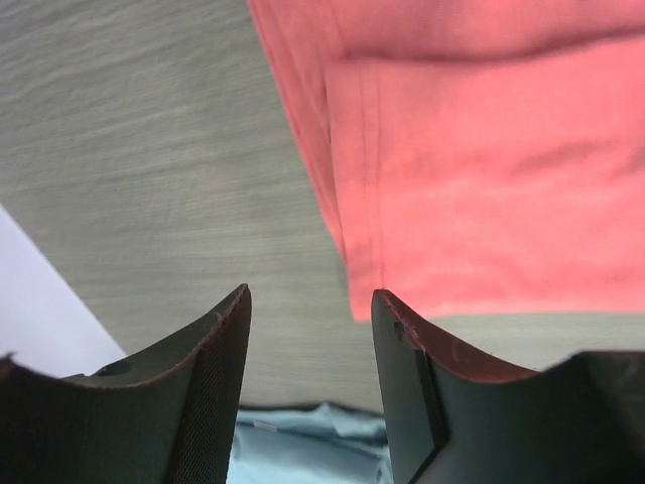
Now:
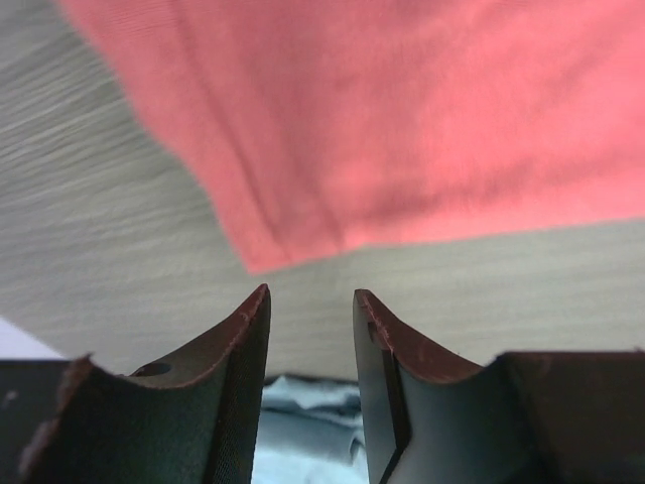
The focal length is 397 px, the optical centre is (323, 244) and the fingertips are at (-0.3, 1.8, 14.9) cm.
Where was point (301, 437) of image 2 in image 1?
[333, 461]
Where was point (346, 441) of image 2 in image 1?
[373, 468]
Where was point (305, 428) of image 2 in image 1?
[337, 454]
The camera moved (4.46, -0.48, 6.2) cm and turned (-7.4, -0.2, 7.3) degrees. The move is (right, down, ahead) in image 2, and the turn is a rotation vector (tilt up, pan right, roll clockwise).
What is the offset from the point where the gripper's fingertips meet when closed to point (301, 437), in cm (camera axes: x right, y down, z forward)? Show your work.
Same point in image 1: (333, 461)
Lens distortion: small
Without the rotation = (333, 461) rotated by (7.4, 0.2, -7.3) degrees = (357, 396)
Disparity in x = 357 − 301 = 56 px
Pixels from centre = 357 − 323 = 34 px
Depth = (focal length × move right − pixels from centre × move ahead) ÷ disparity = (397 × 4.46 − 34 × 6.2) ÷ 56 = (1770.62 − 210.8) ÷ 56 = 1559.82 ÷ 56 = 27.9 cm
Right of the camera = (x − centre x) × depth ÷ focal length = (301 − 323) × 27.9 ÷ 397 = -1.5 cm
Down from the camera = (y − centre y) × depth ÷ focal length = (437 − 244) × 27.9 ÷ 397 = 13.6 cm
Offset = (right, down, depth) − fingertips = (-1.5, 13.6, 27.9) − (-0.3, 1.8, 14.9) = (-1.2, 11.8, 13.0) cm
Between the fingers? no
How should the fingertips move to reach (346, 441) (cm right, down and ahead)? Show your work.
Same point in image 1: (373, 468)
Lens distortion: small
Without the rotation = (373, 468) rotated by (7.4, 0.2, -7.3) degrees = (395, 397)
Disparity in x = 395 − 346 = 49 px
Pixels from centre = 395 − 323 = 72 px
Depth = (focal length × move right − pixels from centre × move ahead) ÷ disparity = (397 × 4.46 − 72 × 6.2) ÷ 49 = (1770.62 − 446.4) ÷ 49 = 1324.22 ÷ 49 = 27.0 cm
Right of the camera = (x − centre x) × depth ÷ focal length = (346 − 323) × 27.0 ÷ 397 = 1.6 cm
Down from the camera = (y − centre y) × depth ÷ focal length = (441 − 244) × 27.0 ÷ 397 = 13.4 cm
Offset = (right, down, depth) − fingertips = (1.6, 13.4, 27.0) − (-0.3, 1.8, 14.9) = (1.9, 11.6, 12.1) cm
Between the fingers? no
